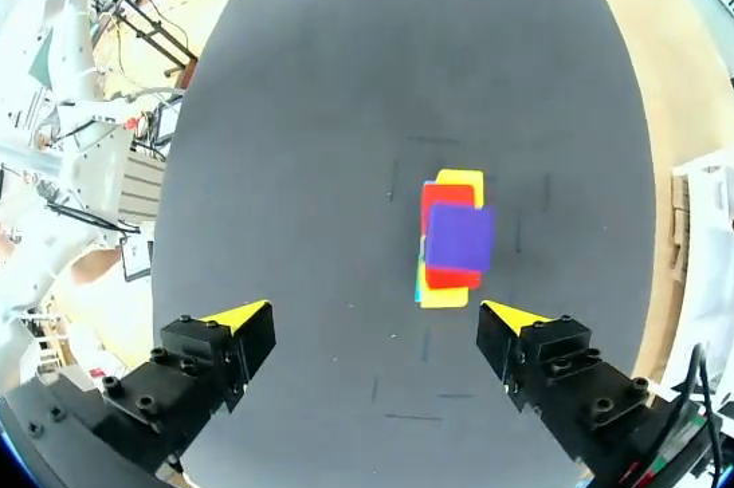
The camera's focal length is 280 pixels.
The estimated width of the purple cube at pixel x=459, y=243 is 3.5 cm.
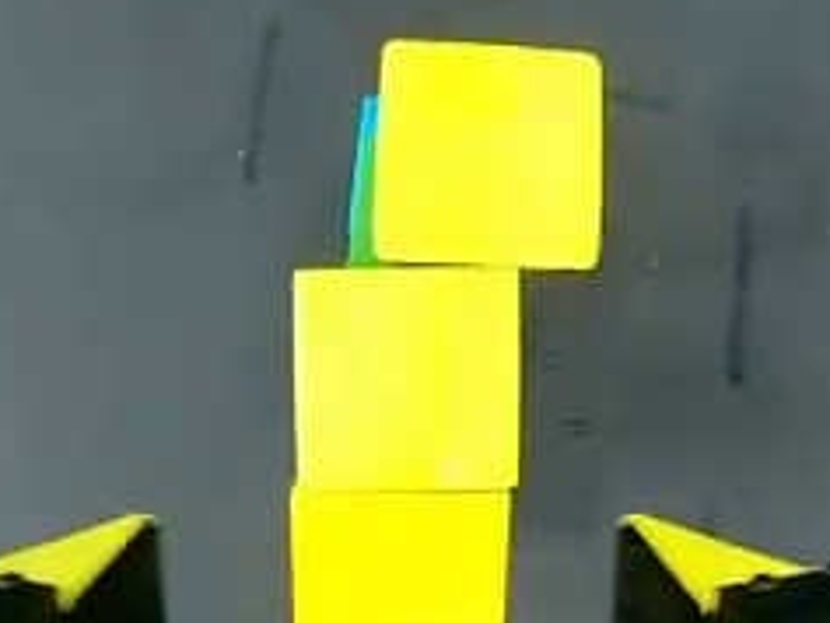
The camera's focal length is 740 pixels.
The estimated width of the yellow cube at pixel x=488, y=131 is 3.0 cm.
